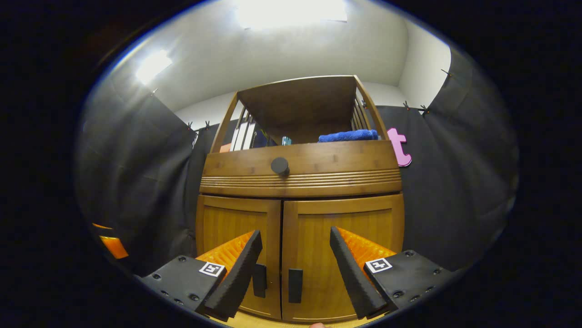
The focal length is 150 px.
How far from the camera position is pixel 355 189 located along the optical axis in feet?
1.011

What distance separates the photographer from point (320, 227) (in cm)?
29.6

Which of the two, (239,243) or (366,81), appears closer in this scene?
(239,243)

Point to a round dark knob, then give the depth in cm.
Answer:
[280, 166], 35.1 cm

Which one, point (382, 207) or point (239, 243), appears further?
point (382, 207)

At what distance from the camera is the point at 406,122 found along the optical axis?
2.538 feet

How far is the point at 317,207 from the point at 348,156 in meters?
0.163

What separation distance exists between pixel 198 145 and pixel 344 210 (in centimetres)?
137.1

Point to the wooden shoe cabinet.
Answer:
[300,200]

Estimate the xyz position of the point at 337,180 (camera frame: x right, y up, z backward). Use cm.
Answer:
(10.5, -3.3, -32.8)

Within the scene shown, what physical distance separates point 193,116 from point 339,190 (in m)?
2.681

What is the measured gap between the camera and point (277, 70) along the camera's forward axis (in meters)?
1.774

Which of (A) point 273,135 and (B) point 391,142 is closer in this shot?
(B) point 391,142

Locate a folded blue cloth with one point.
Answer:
(348, 135)

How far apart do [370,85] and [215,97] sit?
2.687 meters

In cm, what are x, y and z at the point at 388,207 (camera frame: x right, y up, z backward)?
(21.8, -10.3, -26.5)

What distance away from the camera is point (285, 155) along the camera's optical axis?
0.390m

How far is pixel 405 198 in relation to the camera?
59.6 centimetres

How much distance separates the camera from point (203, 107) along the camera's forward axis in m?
2.009

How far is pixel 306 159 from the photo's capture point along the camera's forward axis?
14.59 inches
